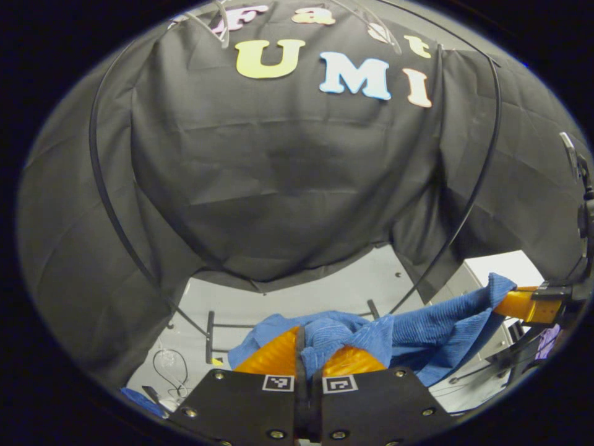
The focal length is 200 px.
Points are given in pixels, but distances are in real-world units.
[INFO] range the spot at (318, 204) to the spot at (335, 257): 0.42m
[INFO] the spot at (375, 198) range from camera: 0.97m
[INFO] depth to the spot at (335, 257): 1.14m
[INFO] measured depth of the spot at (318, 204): 0.92m
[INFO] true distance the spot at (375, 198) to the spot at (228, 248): 0.83m
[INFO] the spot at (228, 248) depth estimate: 0.99m
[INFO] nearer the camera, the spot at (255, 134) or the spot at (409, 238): the spot at (255, 134)
